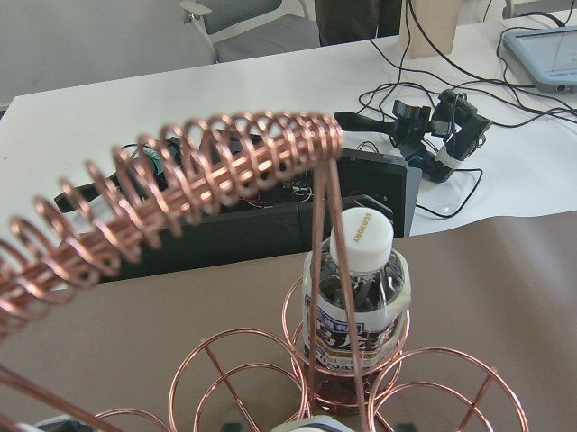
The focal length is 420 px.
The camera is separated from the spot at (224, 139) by 8.9 centimetres.
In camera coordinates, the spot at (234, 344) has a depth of 40.7 centimetres.
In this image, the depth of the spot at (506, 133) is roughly 73.5 centimetres.
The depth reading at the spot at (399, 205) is 50.1 centimetres.
